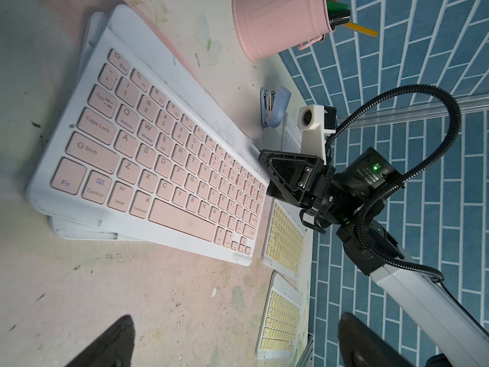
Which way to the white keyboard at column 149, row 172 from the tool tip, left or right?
left
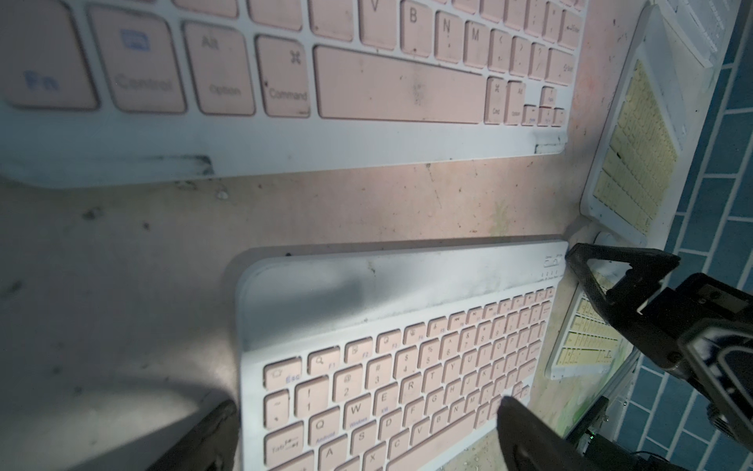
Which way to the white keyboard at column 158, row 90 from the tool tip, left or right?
left
